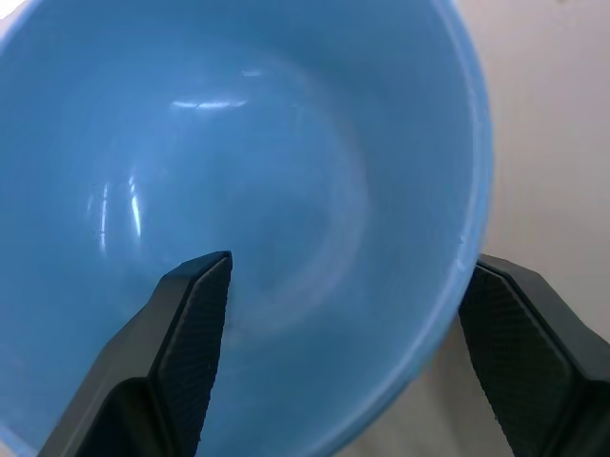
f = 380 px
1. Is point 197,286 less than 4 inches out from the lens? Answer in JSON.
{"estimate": true}
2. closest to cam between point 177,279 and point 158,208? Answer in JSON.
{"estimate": "point 177,279"}
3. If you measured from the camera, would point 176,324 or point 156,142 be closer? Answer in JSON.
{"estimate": "point 176,324"}
